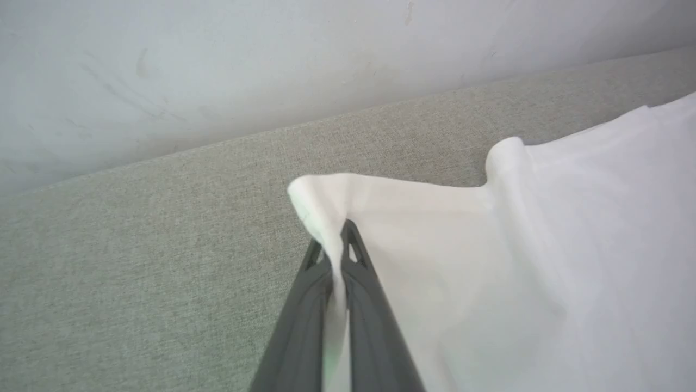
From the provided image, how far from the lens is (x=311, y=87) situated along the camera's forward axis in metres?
0.272

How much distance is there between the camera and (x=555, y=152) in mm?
185

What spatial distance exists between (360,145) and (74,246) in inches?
7.47

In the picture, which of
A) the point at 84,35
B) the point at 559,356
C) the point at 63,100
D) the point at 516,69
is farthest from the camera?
the point at 516,69

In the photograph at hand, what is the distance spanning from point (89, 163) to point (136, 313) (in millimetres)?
272

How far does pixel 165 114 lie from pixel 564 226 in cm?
34.1

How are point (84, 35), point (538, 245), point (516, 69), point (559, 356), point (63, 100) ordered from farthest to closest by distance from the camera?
point (516, 69), point (63, 100), point (84, 35), point (538, 245), point (559, 356)

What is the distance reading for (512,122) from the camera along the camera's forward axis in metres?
0.207

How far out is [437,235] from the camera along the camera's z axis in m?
0.153

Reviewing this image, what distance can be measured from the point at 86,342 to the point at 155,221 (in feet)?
0.224

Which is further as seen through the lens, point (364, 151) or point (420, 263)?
point (364, 151)

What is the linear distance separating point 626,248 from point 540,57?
0.787 feet

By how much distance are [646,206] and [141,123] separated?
1.385 feet

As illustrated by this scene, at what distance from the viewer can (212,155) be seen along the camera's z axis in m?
0.190

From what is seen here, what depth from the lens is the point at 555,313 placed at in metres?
0.131

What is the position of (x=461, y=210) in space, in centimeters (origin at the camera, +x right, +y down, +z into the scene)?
(7.0, 1.4, 16.3)

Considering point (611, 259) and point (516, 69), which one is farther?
point (516, 69)

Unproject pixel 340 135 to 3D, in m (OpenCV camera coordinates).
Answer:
(-0.005, -0.039, 0.199)

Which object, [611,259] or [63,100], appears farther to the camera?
[63,100]

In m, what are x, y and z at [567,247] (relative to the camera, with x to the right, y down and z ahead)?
(0.126, 0.034, 0.149)

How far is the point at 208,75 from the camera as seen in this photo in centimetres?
23.6

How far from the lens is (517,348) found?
0.408ft

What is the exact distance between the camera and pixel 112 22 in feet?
0.585
